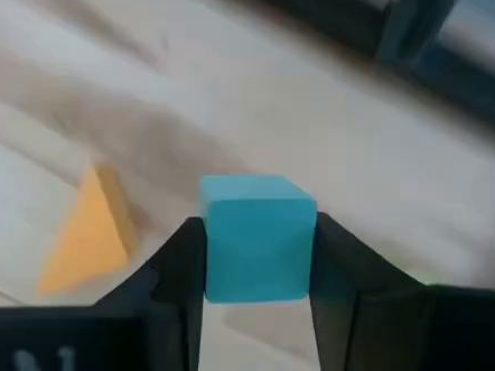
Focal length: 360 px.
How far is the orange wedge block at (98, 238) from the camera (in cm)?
13.6
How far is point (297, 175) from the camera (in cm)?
16.8
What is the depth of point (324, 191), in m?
0.168
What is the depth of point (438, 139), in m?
0.168
